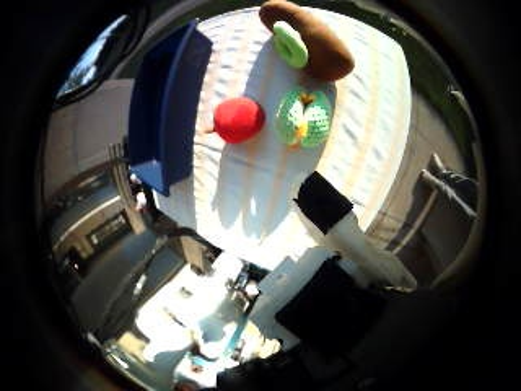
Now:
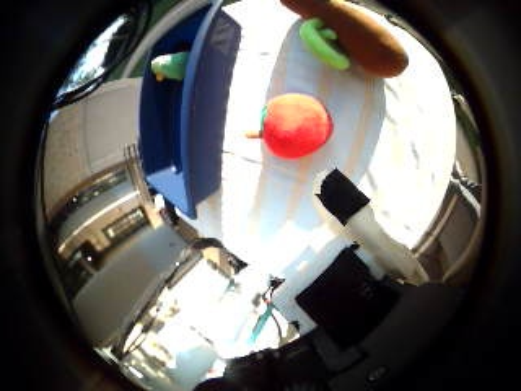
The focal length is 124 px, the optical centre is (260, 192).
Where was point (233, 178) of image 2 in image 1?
[201, 165]
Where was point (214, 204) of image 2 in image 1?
[186, 189]
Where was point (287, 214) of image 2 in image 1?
[244, 193]
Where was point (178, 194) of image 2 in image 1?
[156, 181]
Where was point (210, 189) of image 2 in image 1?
[183, 175]
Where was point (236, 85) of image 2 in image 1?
[207, 91]
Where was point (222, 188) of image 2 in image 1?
[193, 175]
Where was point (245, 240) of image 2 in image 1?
[213, 223]
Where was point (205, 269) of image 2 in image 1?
[188, 273]
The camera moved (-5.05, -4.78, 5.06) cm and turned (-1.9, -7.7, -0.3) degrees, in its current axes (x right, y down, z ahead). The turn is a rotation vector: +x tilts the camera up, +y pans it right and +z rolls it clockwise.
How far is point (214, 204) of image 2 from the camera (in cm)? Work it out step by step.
Same point in image 1: (186, 189)
Lens distortion: too large to triangulate
Depth ~ 32.1 cm
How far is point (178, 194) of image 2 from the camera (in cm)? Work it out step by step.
Same point in image 1: (156, 181)
Lens distortion: too large to triangulate
Depth ~ 24.3 cm
